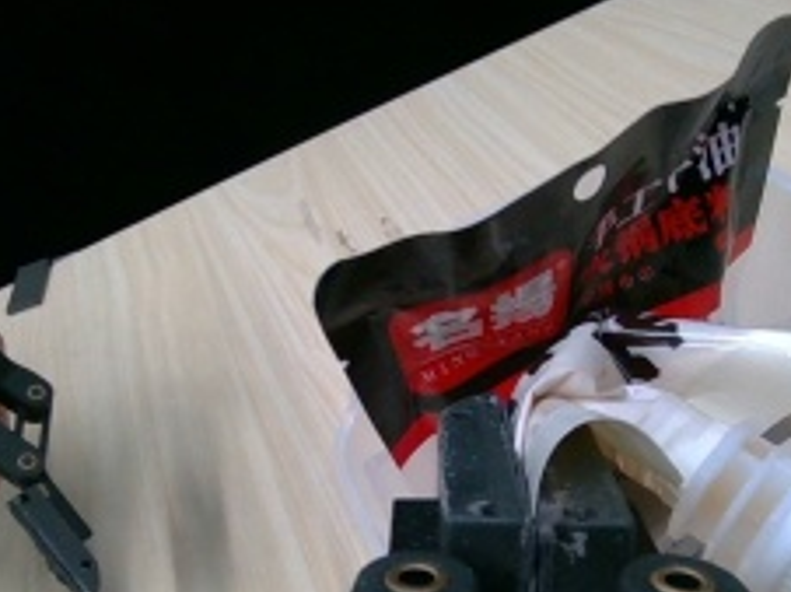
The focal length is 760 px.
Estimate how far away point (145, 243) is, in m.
0.454
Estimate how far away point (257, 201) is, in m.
0.450
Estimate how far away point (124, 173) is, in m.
0.783
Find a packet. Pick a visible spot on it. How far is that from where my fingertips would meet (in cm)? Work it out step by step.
Where the fingertips would meet: pixel (490, 443), depth: about 11.2 cm
Packet: pixel (449, 306), depth: about 15.9 cm
Forward = object depth - fingertip depth = 15.9 - 11.2 = 4.7 cm
Right of the fingertips: about -0.5 cm
Down from the fingertips: about -2.6 cm
Straight-line distance = sqrt(forward^2 + right^2 + down^2) = sqrt(4.7^2 + (-0.5)^2 + (-2.6)^2) = 5.4 cm
